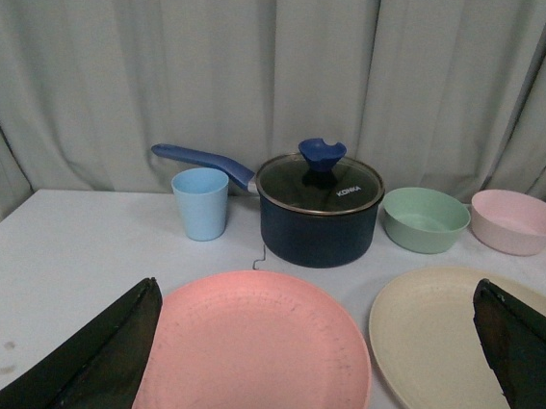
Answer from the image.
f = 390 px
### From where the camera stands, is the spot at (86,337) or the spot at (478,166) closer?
the spot at (86,337)

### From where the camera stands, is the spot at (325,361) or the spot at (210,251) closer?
the spot at (325,361)

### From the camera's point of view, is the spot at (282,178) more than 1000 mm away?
no

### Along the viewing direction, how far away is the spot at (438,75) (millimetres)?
502 mm

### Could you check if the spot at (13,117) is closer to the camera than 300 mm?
no

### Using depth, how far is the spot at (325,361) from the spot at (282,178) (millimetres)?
238 mm

